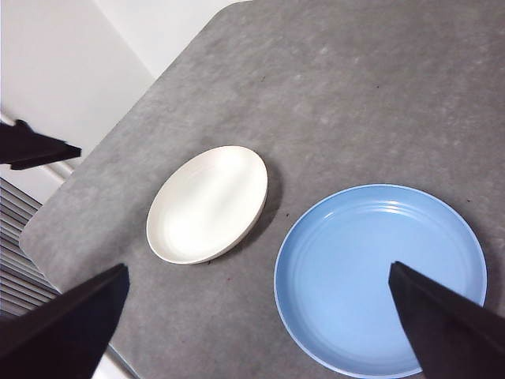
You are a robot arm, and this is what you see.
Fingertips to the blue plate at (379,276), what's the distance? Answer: 27.4 cm
